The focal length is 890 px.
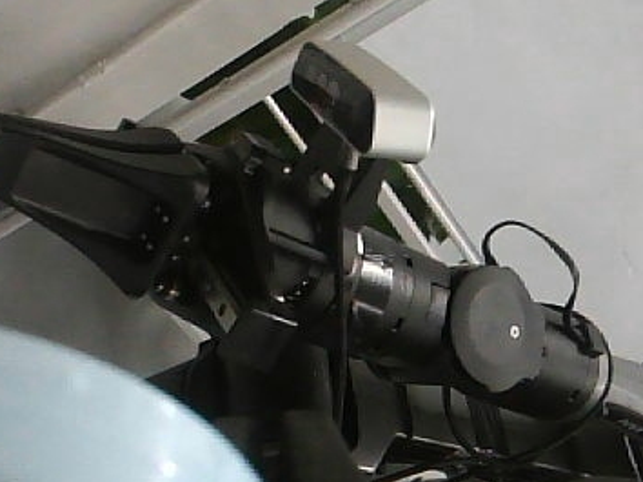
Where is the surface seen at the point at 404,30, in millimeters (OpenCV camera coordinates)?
(94, -238, 1021)

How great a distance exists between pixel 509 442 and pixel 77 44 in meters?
1.11

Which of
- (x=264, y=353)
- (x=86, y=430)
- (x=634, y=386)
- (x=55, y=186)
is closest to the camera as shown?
(x=86, y=430)

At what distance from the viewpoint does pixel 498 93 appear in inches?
40.91

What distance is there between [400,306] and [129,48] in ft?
3.71

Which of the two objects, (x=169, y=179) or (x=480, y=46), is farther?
(x=480, y=46)

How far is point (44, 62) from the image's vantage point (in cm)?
145.6

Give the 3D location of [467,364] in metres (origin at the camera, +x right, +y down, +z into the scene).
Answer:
(0.066, 0.056, 0.407)

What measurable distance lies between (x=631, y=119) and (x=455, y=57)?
0.21 meters

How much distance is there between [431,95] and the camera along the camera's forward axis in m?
1.05

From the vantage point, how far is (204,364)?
1.506 ft

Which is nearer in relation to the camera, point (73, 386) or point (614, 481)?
point (73, 386)

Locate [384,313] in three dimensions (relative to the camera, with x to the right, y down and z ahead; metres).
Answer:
(0.027, 0.031, 0.387)

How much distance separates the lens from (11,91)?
1.50m

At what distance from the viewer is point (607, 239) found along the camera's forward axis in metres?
1.10

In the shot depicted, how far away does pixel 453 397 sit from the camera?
54.0 cm

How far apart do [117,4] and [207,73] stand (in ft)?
0.57

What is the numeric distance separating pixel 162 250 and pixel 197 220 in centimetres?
1.7

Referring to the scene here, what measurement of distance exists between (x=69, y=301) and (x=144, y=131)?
1506 mm

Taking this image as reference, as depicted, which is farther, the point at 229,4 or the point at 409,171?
the point at 229,4

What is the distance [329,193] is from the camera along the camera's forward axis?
14.27 inches

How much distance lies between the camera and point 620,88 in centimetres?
100.9

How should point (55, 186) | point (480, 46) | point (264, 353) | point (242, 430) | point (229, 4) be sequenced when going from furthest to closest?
1. point (229, 4)
2. point (480, 46)
3. point (264, 353)
4. point (55, 186)
5. point (242, 430)
